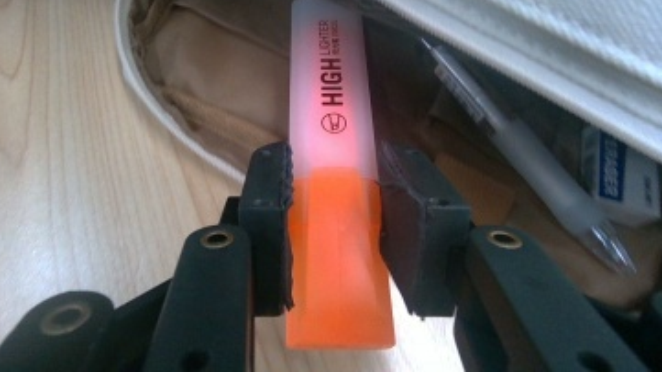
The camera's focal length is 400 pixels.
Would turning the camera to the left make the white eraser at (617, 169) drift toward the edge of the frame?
yes
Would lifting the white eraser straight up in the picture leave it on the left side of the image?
no
